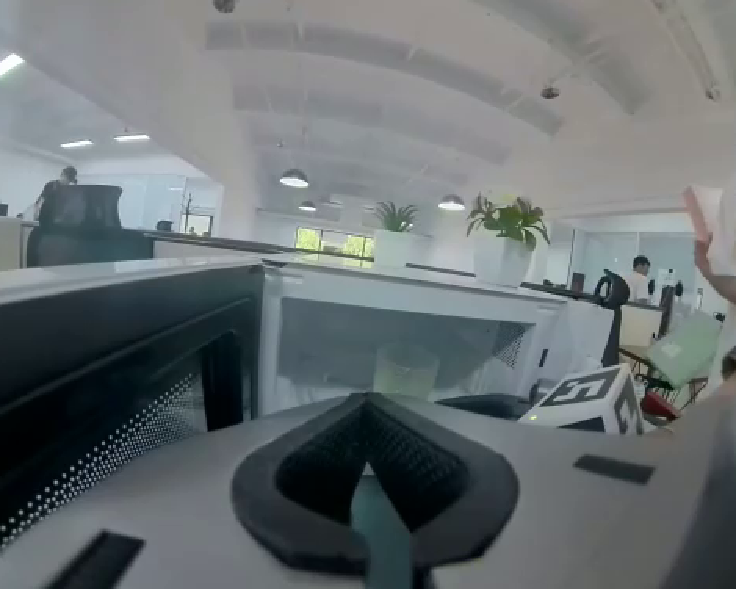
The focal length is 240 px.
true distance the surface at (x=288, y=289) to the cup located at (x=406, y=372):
15 cm
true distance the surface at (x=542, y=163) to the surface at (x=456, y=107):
180 cm
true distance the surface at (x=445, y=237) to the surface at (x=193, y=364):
553 cm
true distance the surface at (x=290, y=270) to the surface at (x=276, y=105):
436 cm
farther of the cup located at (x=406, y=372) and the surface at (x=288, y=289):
The cup located at (x=406, y=372)
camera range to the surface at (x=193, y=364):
12 cm
